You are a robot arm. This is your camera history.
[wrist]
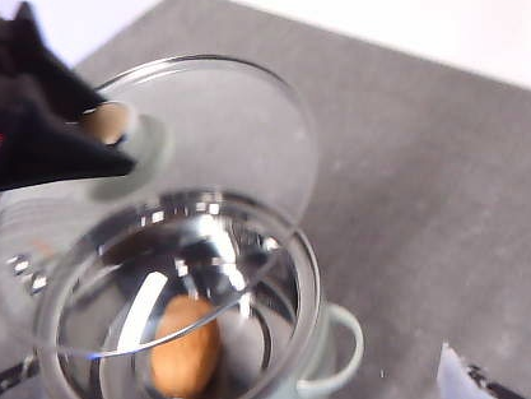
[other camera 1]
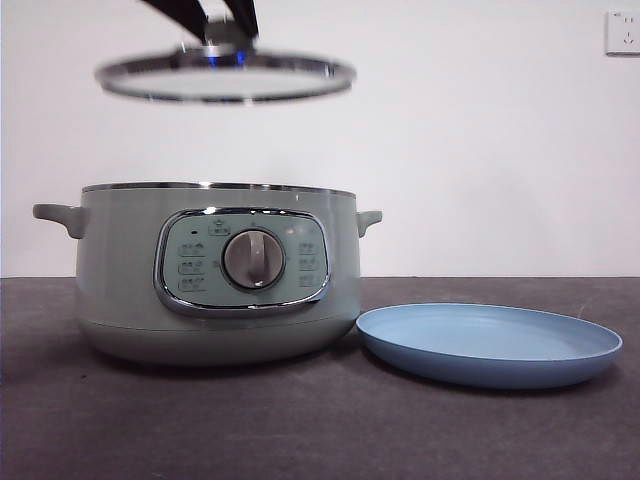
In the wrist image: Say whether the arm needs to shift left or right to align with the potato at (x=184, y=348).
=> left
